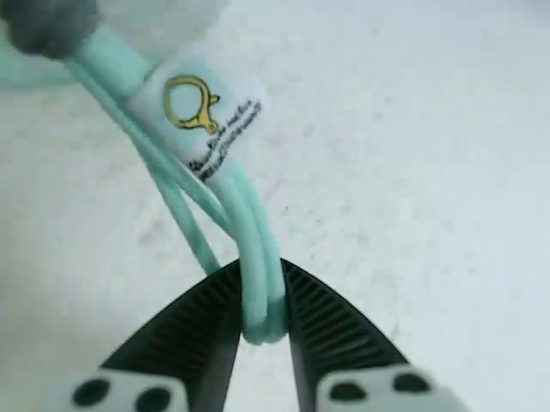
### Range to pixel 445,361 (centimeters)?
30.3

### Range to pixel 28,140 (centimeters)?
24.9

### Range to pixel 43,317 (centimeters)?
24.2

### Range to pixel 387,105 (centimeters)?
31.0

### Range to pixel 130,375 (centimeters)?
7.5

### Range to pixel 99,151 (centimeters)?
25.8

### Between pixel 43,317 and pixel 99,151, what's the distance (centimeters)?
11.0

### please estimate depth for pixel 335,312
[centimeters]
10.5

